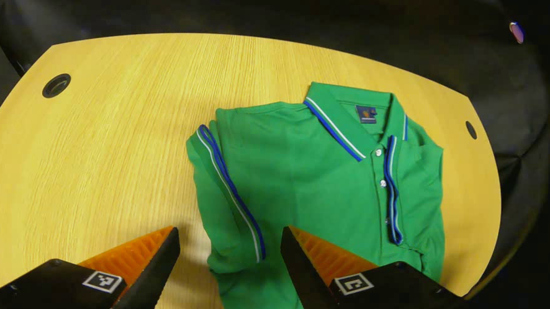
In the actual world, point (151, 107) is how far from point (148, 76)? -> 2.5 inches
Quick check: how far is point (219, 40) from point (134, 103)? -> 6.8 inches
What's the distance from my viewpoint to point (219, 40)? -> 10.0 inches
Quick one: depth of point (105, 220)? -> 5.7 inches
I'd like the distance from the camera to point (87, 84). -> 7.2 inches
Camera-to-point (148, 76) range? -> 8.1 inches
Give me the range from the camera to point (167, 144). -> 7.3 inches
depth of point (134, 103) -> 7.5 inches
